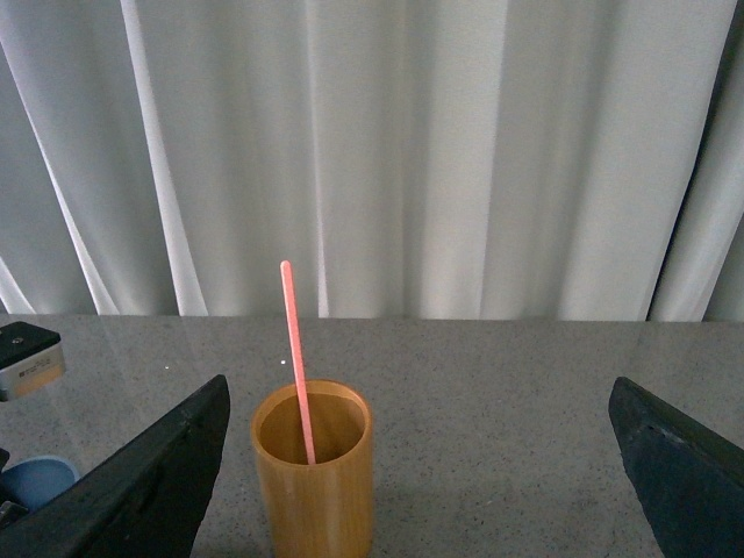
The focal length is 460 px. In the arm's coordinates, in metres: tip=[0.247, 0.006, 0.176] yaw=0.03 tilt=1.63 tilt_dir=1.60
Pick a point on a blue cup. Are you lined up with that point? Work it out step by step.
Blue cup: pixel (35, 481)
Where the gripper would land if it went straight down: below the picture
Gap right in the picture ≈ -0.245 m
Gap up in the picture ≈ 0.141 m
Picture right, in the arm's axes = (cos(yaw), sin(yaw)) = (cos(0.03), sin(0.03)) = (1.000, 0.030)
Picture up, in the arm's axes = (-sin(yaw), cos(yaw)) = (-0.030, 1.000)
Move = gap right * picture right + gap up * picture up = -0.245 * (1.000, 0.030) + 0.141 * (-0.030, 1.000) = (-0.249, 0.134) m
Target = tip + move = (0.247, 0.006) + (-0.249, 0.134) = (-0.002, 0.140) m
Length of the move = sqrt((-0.249)^2 + 0.134^2) = 0.283 m
Lined up (within 0.02 m)? 0.283 >= 0.02, so no
